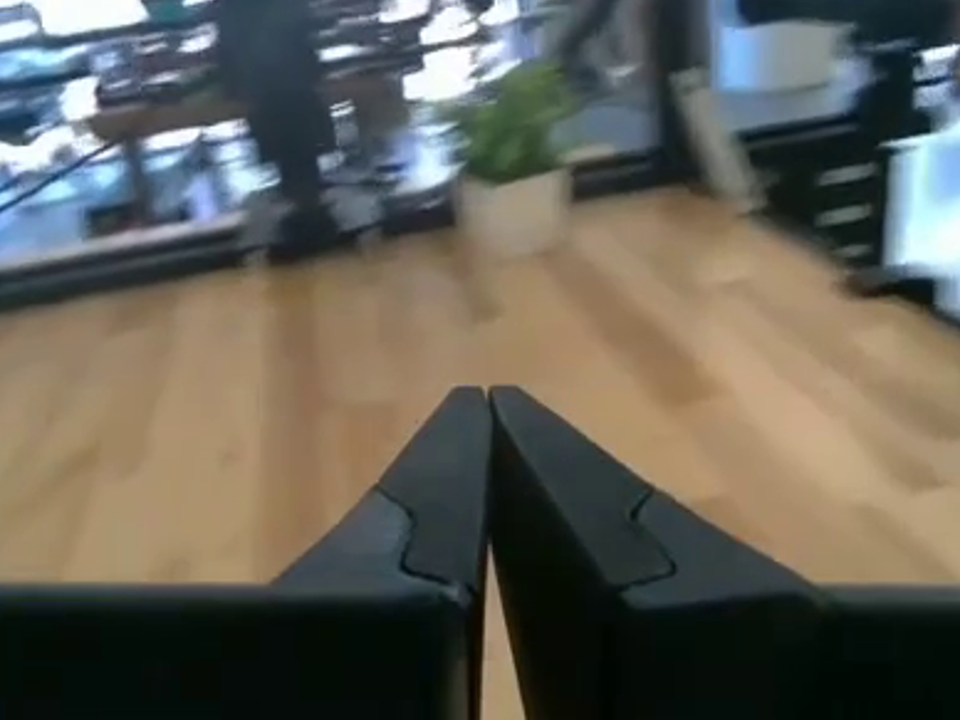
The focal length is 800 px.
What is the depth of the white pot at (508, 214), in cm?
67.0
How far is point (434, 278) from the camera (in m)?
0.61
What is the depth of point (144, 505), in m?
0.40
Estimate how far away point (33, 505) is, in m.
0.41
